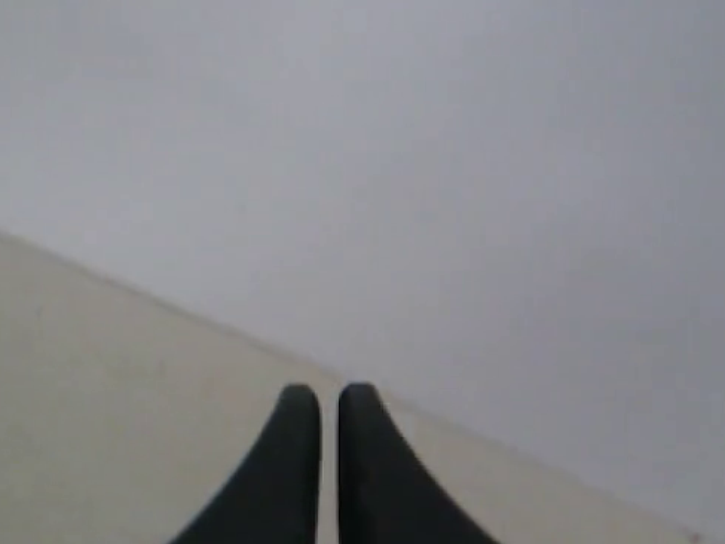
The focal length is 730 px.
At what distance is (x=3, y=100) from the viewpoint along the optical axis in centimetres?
31.2

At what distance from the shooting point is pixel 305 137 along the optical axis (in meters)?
0.319

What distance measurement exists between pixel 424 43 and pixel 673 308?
0.689ft

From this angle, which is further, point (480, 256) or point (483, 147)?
point (480, 256)

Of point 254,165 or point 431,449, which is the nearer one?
point 254,165

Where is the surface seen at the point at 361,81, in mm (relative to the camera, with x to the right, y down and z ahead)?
(0, -77, 293)

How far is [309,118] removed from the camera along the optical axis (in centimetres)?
31.0

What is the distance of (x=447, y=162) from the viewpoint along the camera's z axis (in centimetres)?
32.5

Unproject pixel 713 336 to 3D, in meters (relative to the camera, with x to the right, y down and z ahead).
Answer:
(0.191, 0.035, 0.411)

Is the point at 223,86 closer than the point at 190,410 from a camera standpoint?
Yes

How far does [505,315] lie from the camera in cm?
40.7

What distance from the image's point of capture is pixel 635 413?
0.472m

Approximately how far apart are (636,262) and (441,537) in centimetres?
32.2

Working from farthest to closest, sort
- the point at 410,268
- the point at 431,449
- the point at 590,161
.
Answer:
the point at 431,449 → the point at 410,268 → the point at 590,161

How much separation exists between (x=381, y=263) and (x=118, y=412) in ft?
0.490

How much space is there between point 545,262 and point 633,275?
0.046m

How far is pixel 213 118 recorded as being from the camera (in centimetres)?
31.3

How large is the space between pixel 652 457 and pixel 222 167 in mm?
358

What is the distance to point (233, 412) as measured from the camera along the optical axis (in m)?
0.400

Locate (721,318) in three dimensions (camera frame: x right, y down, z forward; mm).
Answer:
(190, 24, 399)

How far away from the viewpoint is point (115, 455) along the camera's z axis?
1.138ft

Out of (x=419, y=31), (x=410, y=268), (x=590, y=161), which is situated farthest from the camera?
(x=410, y=268)

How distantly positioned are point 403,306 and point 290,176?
109 millimetres
